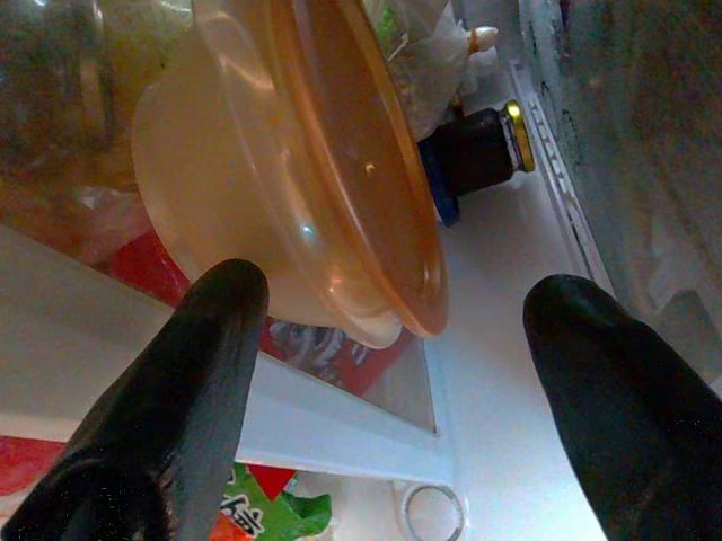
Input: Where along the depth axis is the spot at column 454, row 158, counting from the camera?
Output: About 426 mm
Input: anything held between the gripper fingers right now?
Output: no, nothing gripped
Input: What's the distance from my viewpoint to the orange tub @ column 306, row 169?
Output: About 98 mm
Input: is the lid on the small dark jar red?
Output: no, it's gold/yellow
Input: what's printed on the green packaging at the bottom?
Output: a white Chinese-style character
